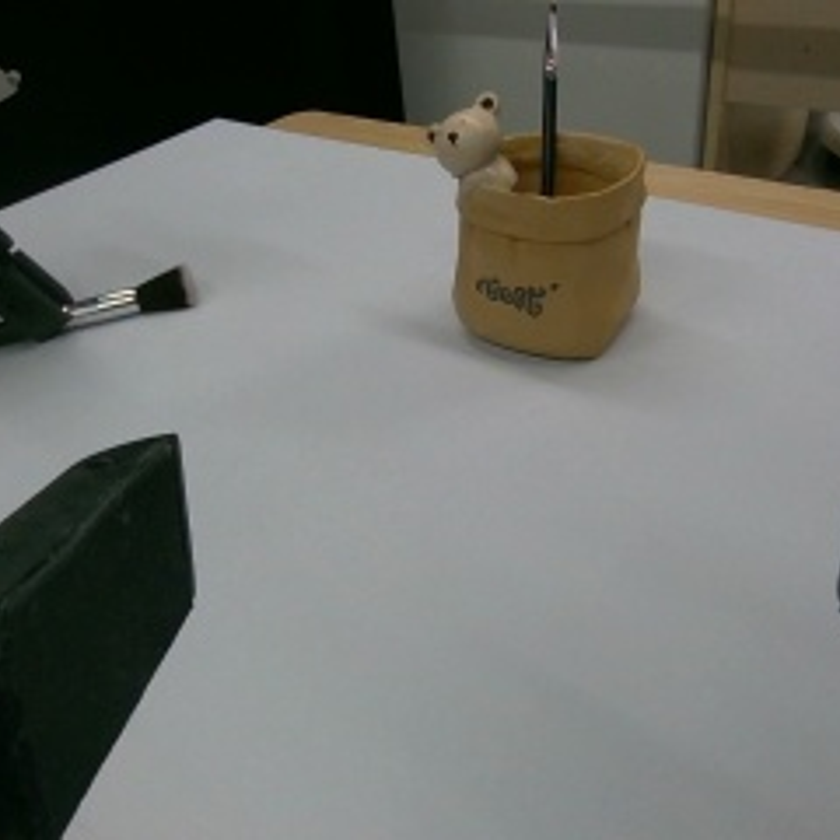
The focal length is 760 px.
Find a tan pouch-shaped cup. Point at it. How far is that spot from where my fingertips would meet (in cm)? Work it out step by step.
Where the fingertips would meet: pixel (506, 464), depth ≈ 11.2 cm
Tan pouch-shaped cup: pixel (547, 250), depth ≈ 30.1 cm
Ahead = object depth - fingertip depth = 30.1 - 11.2 = 18.9 cm
Right of the fingertips ≈ 3.1 cm
Down from the fingertips ≈ -7.3 cm
Straight-line distance = √(ahead² + right² + down²) = √(18.9² + 3.1² + (-7.3)²) = 20.5 cm
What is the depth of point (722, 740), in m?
0.197
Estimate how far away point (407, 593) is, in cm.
24.7
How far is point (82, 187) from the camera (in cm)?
58.7
